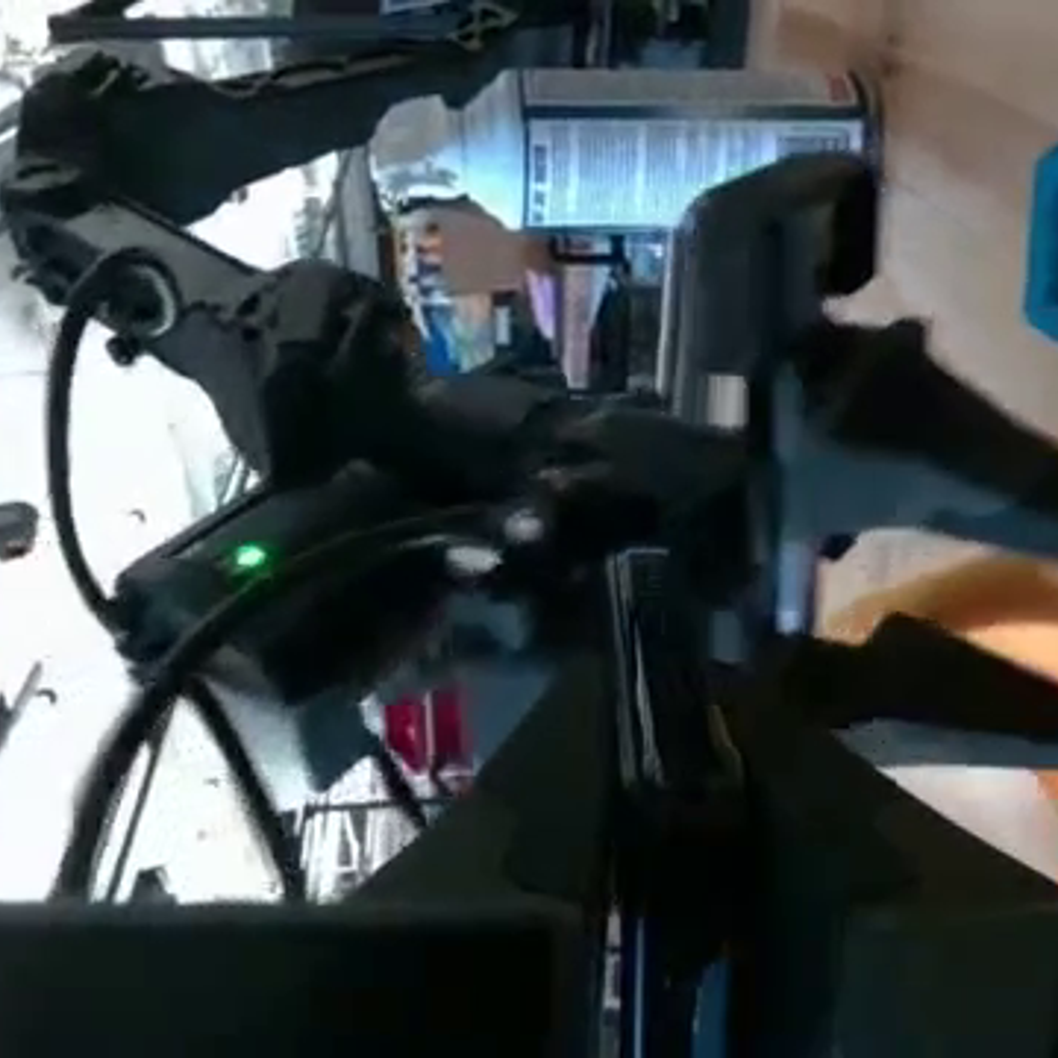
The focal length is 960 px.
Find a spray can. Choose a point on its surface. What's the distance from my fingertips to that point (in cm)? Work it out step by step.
Where the fingertips would meet: at (661, 703), depth ≈ 11.0 cm
Spray can: at (583, 148), depth ≈ 39.2 cm
Ahead = object depth − fingertip depth = 39.2 − 11.0 = 28.2 cm
Right of the fingertips ≈ -0.6 cm
Down from the fingertips ≈ -17.9 cm
Straight-line distance = √(ahead² + right² + down²) = √(28.2² + (-0.6)² + (-17.9)²) = 33.4 cm
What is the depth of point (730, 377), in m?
0.188
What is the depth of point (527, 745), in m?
0.082
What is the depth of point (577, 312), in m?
2.262
